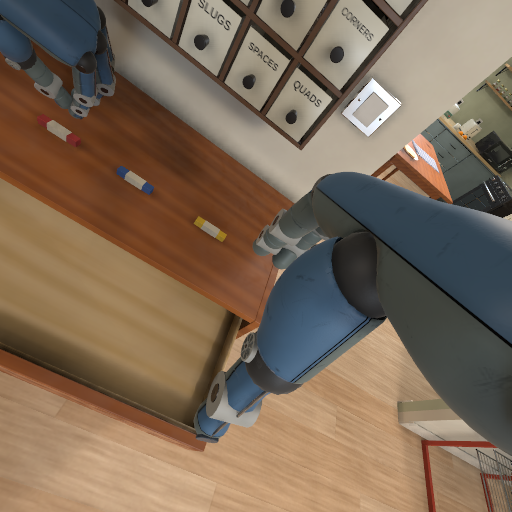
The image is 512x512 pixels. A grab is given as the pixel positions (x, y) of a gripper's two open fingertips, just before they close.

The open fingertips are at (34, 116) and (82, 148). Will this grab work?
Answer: Yes

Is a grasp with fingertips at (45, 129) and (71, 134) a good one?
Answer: No

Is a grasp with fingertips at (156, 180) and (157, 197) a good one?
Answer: No

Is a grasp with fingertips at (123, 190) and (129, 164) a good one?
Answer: Yes

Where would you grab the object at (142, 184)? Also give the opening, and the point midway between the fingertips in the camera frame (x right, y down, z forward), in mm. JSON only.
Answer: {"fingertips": [[116, 184], [153, 181]], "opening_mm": 73, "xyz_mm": [-233, -143, 529]}

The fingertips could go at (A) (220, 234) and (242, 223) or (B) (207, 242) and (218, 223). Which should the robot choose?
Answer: B

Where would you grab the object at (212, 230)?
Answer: [[196, 235], [220, 225]]

